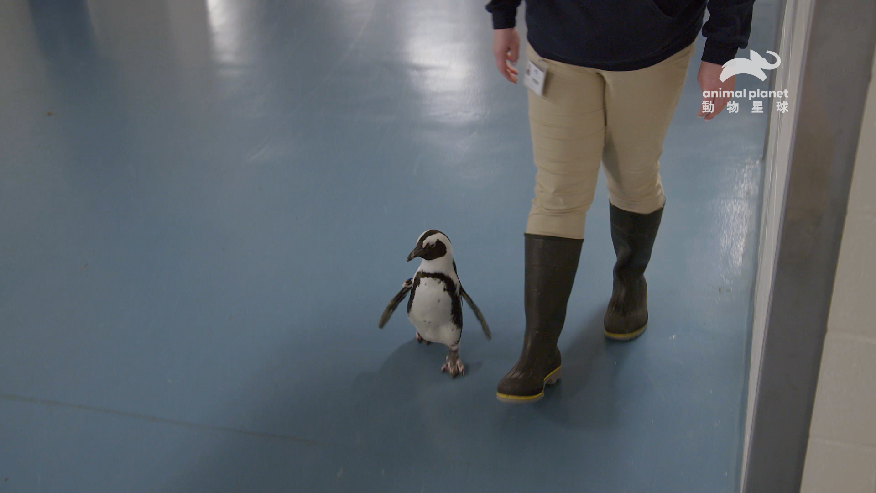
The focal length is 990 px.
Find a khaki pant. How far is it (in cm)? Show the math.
Position in the image: (598, 136)
Edges: (537, 233), (691, 44)
Apparent size = √((691 − 537)² + (233 − 44)²) = 244 px
True size ≈ 54.0 cm
Distance from the camera = focal length × true size ÷ apparent size = 990 × 54.0 ÷ 244 = 219.1 cm
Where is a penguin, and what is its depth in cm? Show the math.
Position in the image: (435, 299)
Edges: (423, 233), (451, 376)
Apparent size = √((451 − 423)² + (376 − 233)²) = 146 px
True size ≈ 36.7 cm
Distance from the camera = focal length × true size ÷ apparent size = 990 × 36.7 ÷ 146 = 248.9 cm
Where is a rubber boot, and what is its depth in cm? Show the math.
Position in the image: (541, 317)
Edges: (524, 401), (557, 238)
Apparent size = √((557 − 524)² + (401 − 238)²) = 166 px
True size ≈ 39.7 cm
Distance from the camera = focal length × true size ÷ apparent size = 990 × 39.7 ÷ 166 = 236.8 cm
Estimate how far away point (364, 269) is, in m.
2.92
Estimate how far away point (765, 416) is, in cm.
175.2
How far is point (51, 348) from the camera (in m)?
2.65
